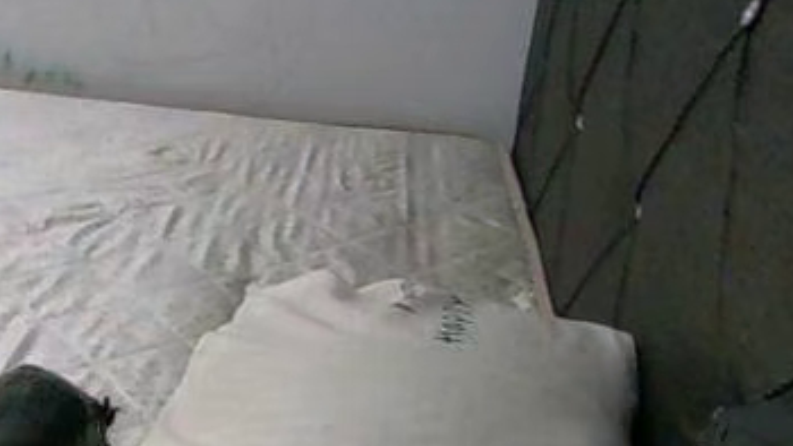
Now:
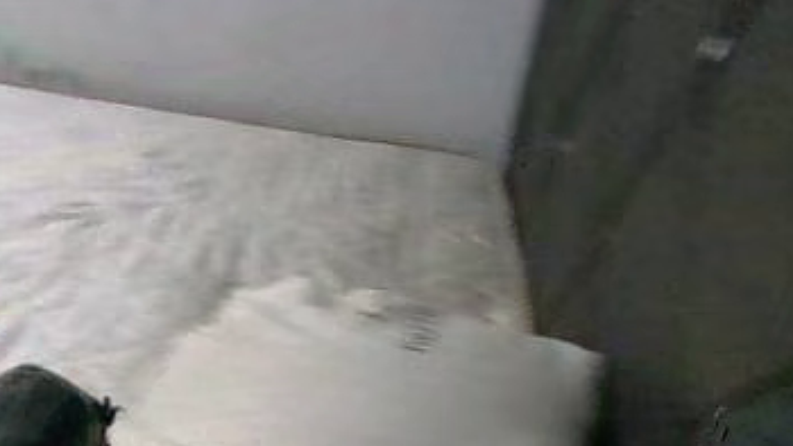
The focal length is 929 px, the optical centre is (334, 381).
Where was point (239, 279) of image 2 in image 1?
[252, 275]
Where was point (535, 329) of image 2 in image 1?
[556, 311]
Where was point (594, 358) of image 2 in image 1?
[627, 340]
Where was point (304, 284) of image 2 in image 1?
[325, 277]
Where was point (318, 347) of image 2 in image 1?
[349, 341]
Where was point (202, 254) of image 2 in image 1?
[213, 251]
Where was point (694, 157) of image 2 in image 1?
[733, 125]
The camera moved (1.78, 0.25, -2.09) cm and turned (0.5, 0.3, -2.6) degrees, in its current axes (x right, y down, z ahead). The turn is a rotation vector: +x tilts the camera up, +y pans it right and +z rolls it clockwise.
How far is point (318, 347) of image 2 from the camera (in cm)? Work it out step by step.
Match in image 1: (349, 341)
Lens distortion: small
Corrected for the turn = (349, 341) rotated by (-0.5, -0.3, 2.6) degrees = (346, 350)
Parallax in x = 346 − 318 = 28 px
Pixels from centre = 346 − 334 = 12 px
Depth = (focal length × move right − pixels from centre × move ahead) / parallax = (929 × 1.78 − 12 × (-2.09)) / 28 = (1653.62 − (-25.08)) / 28 = 1678.7 / 28 = 60.0 cm
